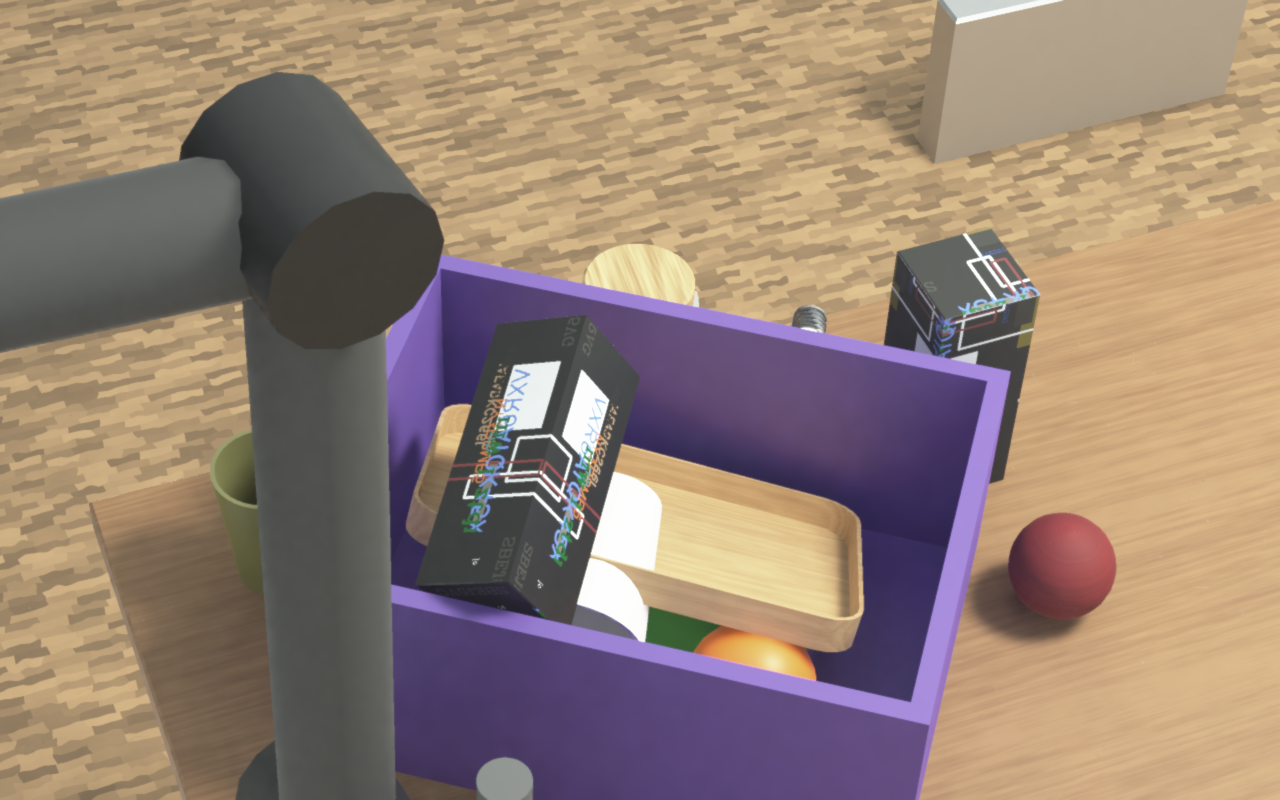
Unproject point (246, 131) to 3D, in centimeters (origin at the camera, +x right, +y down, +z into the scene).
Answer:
(-17.4, -11.9, 113.9)

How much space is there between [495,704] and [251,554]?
0.236 metres

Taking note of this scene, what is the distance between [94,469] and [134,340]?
7.63 inches

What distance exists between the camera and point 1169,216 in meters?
3.019

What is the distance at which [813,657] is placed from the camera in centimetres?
172.2

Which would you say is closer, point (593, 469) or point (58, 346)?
point (593, 469)

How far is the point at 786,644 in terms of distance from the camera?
5.287 feet

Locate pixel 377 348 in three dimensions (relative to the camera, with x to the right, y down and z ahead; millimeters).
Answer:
(-123, -24, 1205)

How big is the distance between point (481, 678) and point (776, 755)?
0.184 meters

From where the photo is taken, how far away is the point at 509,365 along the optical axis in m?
1.601

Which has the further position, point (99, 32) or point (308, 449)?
point (99, 32)

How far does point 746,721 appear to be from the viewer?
59.78 inches

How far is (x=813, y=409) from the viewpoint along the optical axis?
68.27 inches

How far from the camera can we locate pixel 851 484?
1775mm

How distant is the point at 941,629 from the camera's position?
1527 millimetres

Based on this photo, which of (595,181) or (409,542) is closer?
(409,542)

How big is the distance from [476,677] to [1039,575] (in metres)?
0.400
